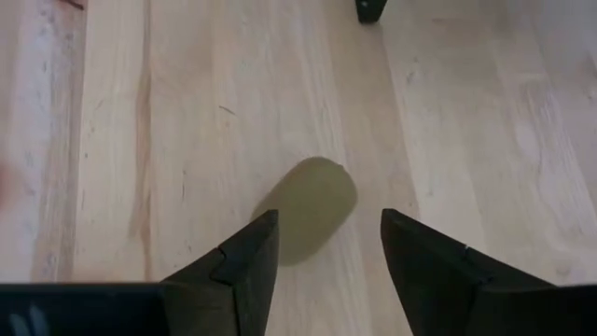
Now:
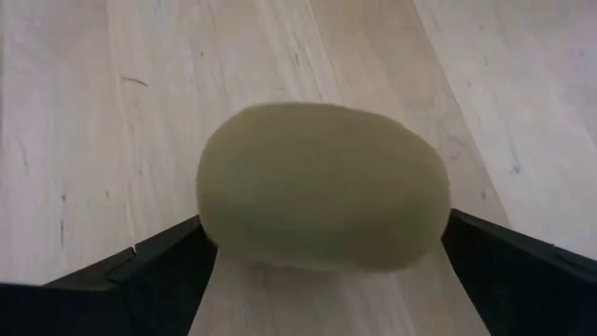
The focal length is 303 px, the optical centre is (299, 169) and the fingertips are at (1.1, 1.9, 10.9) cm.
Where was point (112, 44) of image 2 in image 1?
[214, 84]
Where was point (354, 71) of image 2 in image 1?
[353, 125]
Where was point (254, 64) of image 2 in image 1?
[297, 113]
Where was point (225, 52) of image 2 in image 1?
[281, 102]
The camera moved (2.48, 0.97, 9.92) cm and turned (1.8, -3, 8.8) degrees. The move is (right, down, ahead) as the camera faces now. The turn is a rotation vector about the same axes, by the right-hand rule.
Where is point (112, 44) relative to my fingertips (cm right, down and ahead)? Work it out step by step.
Same point in image 1: (214, 84)
Lens distortion: small
With the camera's turn undone = (214, 84) rotated by (-1.8, 3, -8.8) degrees = (220, 108)
Shift in x = 220 - 112 = 108 px
Pixels from centre = 220 - 299 = -79 px
Depth = (focal length × move right - pixels from centre × move ahead) / shift = (303 × 2.48 - (-79) × 9.92) / 108 = (751.44 - (-783.68)) / 108 = 1535.12 / 108 = 14.2 cm
Right of the camera = (x - centre x) × depth / focal length = (112 - 299) × 14.2 / 303 = -8.8 cm
Down from the camera = (y - centre y) × depth / focal length = (44 - 169) × 14.2 / 303 = -5.9 cm
From the fingertips = (right, down, depth) - fingertips = (-8.8, -5.9, 14.2) - (1.1, 1.9, 10.9) = (-9.9, -7.8, 3.3) cm
Between the fingers? no
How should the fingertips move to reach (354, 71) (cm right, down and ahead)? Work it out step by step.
Same point in image 1: (353, 125)
Lens distortion: small
With the camera's turn undone = (353, 125) rotated by (-1.8, 3, -8.8) degrees = (362, 125)
Shift in y = 125 - 71 = 54 px
Pixels from centre = 125 - 169 = -44 px
Depth = (focal length × move down - pixels from centre × move ahead) / shift = (303 × 0.97 - (-44) × 9.92) / 54 = (293.91 - (-436.48)) / 54 = 730.39 / 54 = 13.5 cm
Right of the camera = (x - centre x) × depth / focal length = (354 - 299) × 13.5 / 303 = 2.5 cm
Down from the camera = (y - centre y) × depth / focal length = (71 - 169) × 13.5 / 303 = -4.4 cm
From the fingertips = (right, down, depth) - fingertips = (2.5, -4.4, 13.5) - (1.1, 1.9, 10.9) = (1.4, -6.3, 2.6) cm
Between the fingers? no
